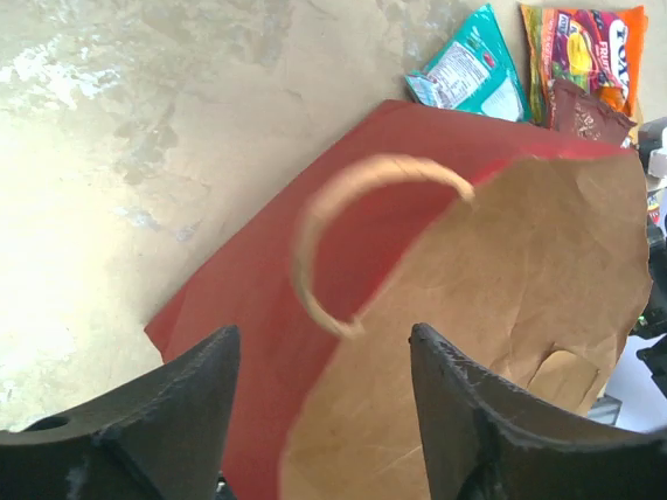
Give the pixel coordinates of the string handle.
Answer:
[321, 223]

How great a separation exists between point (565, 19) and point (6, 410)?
27.10 inches

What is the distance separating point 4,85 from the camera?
330mm

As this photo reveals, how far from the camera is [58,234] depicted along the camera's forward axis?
1.205ft

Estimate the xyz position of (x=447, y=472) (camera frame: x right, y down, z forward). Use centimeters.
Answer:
(2.4, 4.7, 9.4)

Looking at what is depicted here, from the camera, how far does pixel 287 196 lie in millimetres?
413

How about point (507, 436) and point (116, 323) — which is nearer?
point (507, 436)

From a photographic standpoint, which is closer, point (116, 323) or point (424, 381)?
point (424, 381)

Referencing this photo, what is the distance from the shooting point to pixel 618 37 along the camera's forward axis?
536mm

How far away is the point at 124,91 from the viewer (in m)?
0.36

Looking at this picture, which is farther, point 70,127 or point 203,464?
point 70,127

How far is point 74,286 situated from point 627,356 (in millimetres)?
910

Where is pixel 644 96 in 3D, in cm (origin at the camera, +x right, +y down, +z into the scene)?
(47.2, -23.3, 66.8)

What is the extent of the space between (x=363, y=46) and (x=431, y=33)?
8.5 cm

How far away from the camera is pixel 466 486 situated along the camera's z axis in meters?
0.08

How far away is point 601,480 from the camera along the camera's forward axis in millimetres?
44

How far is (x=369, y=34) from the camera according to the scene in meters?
0.45

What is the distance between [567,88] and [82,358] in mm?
564
